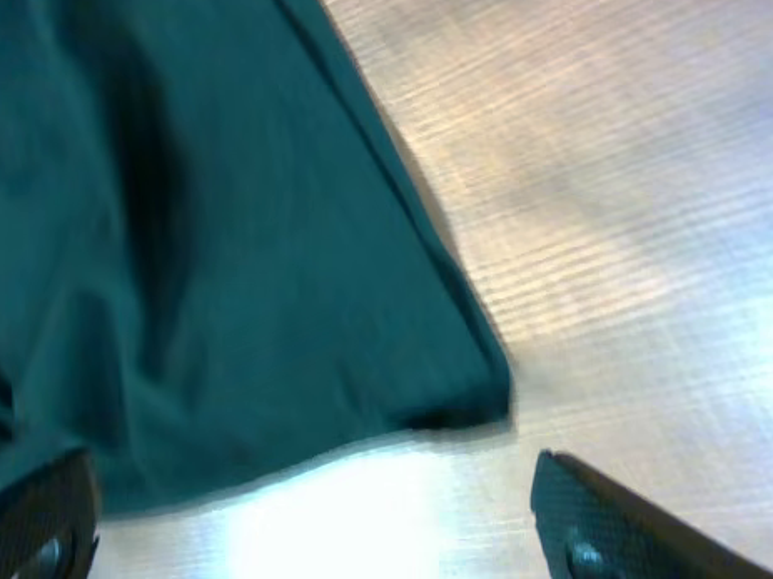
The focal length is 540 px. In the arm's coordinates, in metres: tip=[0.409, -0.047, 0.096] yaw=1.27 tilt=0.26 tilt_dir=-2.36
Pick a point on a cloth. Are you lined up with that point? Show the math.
Cloth: at (126, 264)
Where the gripper would land: (395, 288)
Offset right in the image ≈ -0.109 m
Offset up in the image ≈ 0.001 m
Image right, in the arm's axes = (cos(yaw), sin(yaw)) = (cos(1.27), sin(1.27)) = (0.296, 0.955)
Image up, in the arm's axes = (-sin(yaw), cos(yaw)) = (-0.955, 0.296)
Move = offset right × image right + offset up × image up = -0.109 × (0.296, 0.955) + 0.001 × (-0.955, 0.296) = (-0.033, -0.104) m
Goal = tip + move = (0.409, -0.047) + (-0.033, -0.104) = (0.376, -0.151) m
Distance to move = √((-0.033)² + (-0.104)²) = 0.109 m
Lined up (within 0.02 m)? 0.109 ≥ 0.02, so no
